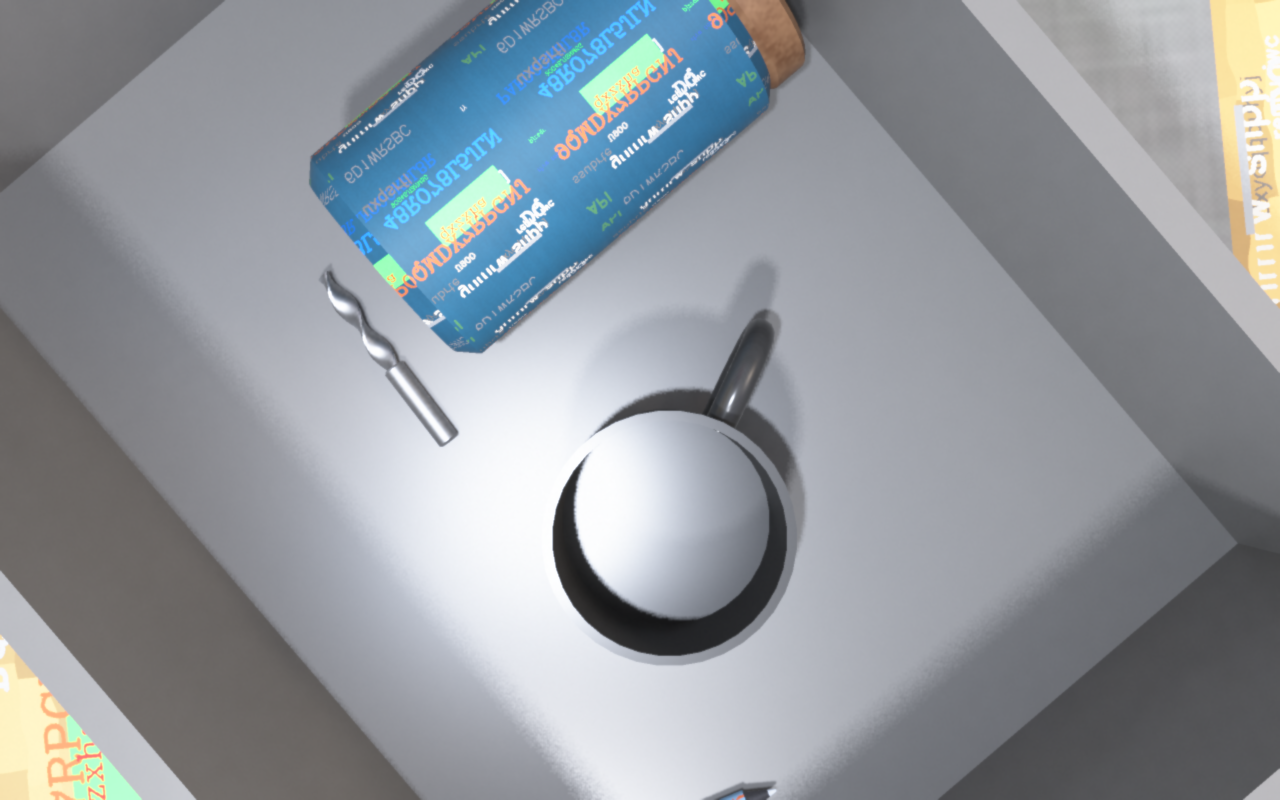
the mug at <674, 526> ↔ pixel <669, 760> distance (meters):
0.083
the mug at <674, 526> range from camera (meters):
0.583
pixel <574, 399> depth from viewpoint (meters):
0.587
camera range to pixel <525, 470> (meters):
0.587
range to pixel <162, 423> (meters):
0.587
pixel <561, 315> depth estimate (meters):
0.587
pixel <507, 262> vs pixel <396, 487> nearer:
pixel <507, 262>
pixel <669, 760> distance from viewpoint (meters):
0.587
